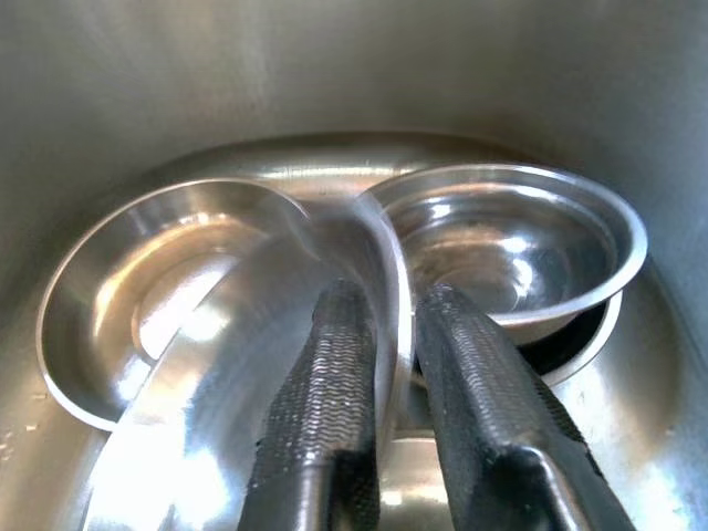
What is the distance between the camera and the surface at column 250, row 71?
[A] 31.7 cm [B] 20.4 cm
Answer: [A]
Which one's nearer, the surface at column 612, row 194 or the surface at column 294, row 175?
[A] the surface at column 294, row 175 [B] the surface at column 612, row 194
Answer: [B]
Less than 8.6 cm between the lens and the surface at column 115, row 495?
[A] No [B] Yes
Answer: [A]
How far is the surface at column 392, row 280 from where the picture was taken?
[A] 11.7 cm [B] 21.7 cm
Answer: [A]
